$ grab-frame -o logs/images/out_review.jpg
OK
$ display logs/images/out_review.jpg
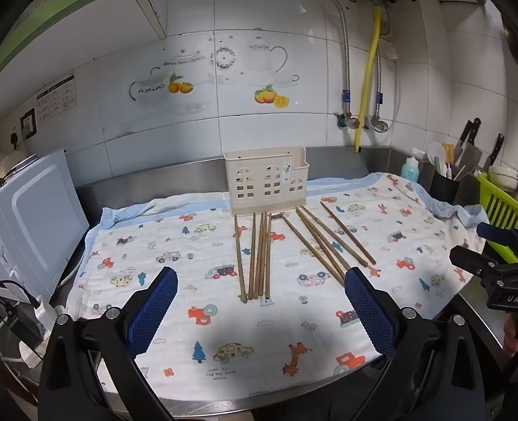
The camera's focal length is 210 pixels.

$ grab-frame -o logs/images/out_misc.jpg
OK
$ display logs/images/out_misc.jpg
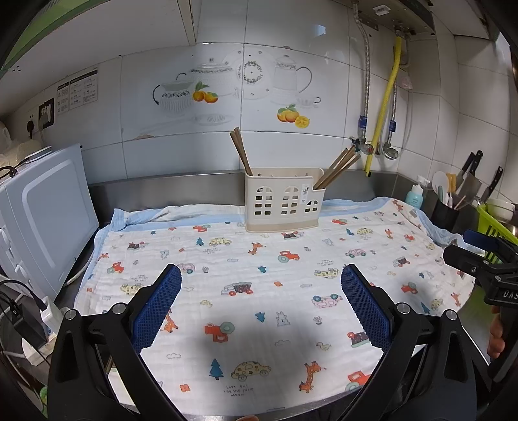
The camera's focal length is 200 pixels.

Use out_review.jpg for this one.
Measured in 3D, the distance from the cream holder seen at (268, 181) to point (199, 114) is twenty-five centimetres.
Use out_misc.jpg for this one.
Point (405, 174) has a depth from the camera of sixty-five centimetres.
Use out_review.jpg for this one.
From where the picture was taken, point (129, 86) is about thirty-eight centimetres away.
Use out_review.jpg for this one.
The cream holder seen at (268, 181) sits forty-six centimetres from the camera.
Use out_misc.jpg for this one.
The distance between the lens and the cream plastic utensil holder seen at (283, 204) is forty-six centimetres.
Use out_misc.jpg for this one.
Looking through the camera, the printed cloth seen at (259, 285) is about thirty-three centimetres away.
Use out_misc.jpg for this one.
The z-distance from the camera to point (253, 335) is twenty-five centimetres.
